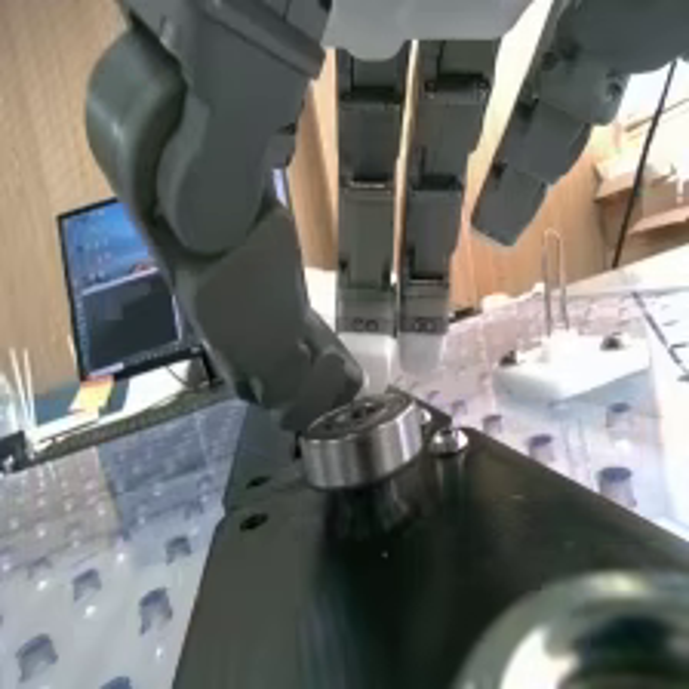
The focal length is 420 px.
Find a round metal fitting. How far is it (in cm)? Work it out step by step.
Position in the image: (364, 441)
Edges: (306, 468), (421, 416)
Span in pixels = √((421 − 306)² + (468 − 416)²) = 126 px
Actual span ≈ 2.3 cm
Depth = focal length × actual span ÷ span in pixels = 420 × 2.3 ÷ 126 = 7.7 cm
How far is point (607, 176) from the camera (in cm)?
280.7
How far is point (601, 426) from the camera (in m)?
0.11
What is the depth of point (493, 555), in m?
0.06
